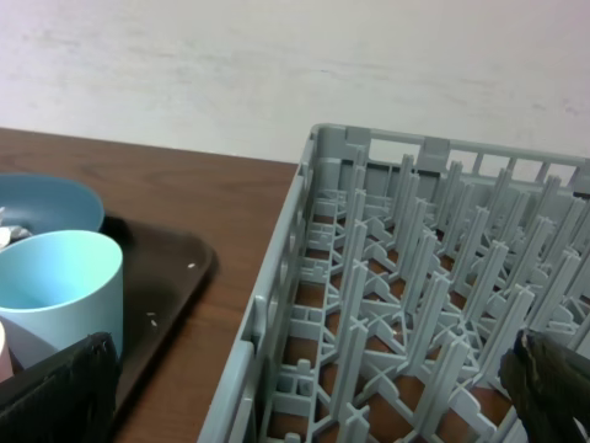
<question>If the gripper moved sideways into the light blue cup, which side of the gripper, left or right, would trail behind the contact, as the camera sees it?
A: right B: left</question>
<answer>A: right</answer>
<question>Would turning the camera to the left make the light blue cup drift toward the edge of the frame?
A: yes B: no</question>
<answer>B: no</answer>
